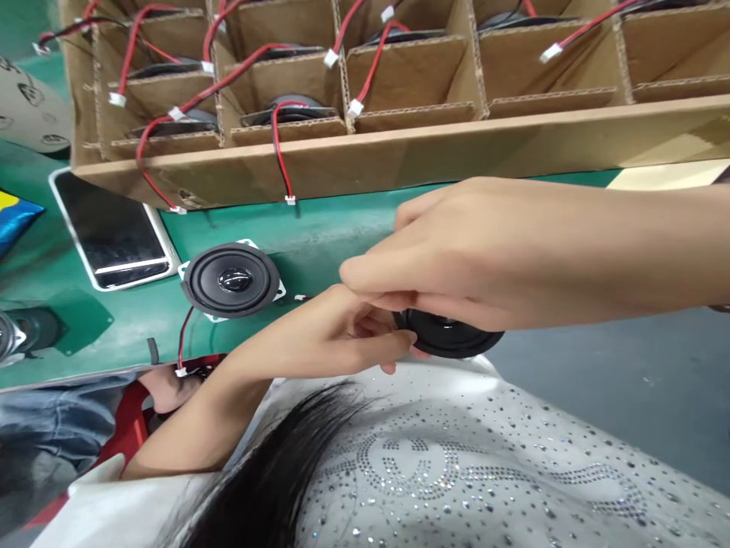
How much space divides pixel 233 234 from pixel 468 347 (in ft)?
0.708

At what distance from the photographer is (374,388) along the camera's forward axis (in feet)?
0.751

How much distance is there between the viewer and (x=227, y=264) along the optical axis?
0.167 m

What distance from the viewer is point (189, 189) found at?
0.520 feet

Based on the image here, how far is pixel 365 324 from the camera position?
174mm

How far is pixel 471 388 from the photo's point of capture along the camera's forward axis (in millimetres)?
226

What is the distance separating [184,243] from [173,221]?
0.028 m

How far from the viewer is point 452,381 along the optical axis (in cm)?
23.3

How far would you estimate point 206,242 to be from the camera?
0.640 feet

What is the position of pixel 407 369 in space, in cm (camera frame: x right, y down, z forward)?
(4.1, 12.4, 23.7)

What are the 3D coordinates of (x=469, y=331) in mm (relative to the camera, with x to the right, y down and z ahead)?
(68, 51, 163)

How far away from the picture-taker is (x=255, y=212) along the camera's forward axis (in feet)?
0.648

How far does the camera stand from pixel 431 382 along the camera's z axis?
0.234 m

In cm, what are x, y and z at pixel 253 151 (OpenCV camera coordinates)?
(-6.1, -8.9, 12.4)
